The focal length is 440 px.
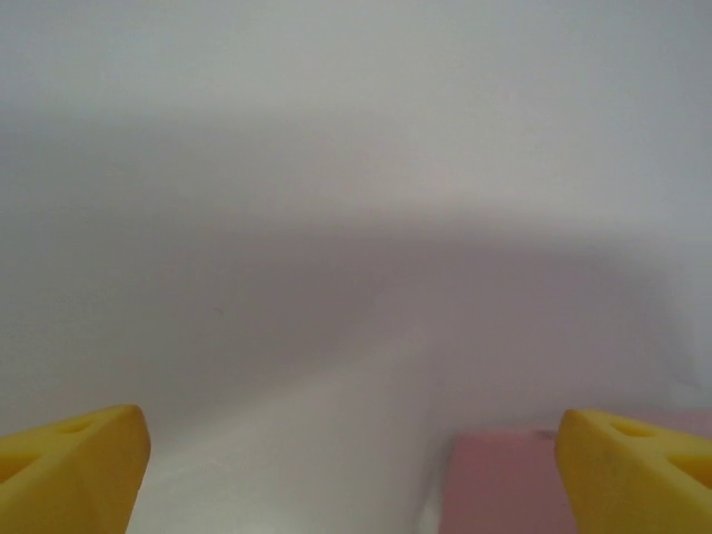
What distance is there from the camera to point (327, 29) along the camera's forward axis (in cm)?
17.8

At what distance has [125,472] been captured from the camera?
0.086 meters

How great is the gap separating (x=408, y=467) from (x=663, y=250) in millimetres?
265

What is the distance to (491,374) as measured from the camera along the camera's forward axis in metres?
0.194

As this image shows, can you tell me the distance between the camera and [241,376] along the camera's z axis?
13.5cm

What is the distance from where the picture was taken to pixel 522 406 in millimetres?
202

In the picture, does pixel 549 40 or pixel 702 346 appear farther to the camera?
pixel 702 346

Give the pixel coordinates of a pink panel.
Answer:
(501, 485)

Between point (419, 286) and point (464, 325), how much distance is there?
29mm

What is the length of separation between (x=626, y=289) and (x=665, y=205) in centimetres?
10.3

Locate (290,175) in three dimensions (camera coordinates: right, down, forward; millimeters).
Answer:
(-22, -33, 156)

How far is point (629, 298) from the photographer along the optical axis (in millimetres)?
272

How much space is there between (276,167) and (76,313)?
0.253 feet

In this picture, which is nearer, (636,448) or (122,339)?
(636,448)

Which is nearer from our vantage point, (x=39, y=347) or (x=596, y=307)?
(x=39, y=347)

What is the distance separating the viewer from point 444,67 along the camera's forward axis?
0.213 meters

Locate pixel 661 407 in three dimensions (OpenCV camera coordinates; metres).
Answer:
(0.194, 0.088, 0.271)

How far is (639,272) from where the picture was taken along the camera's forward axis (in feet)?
0.936
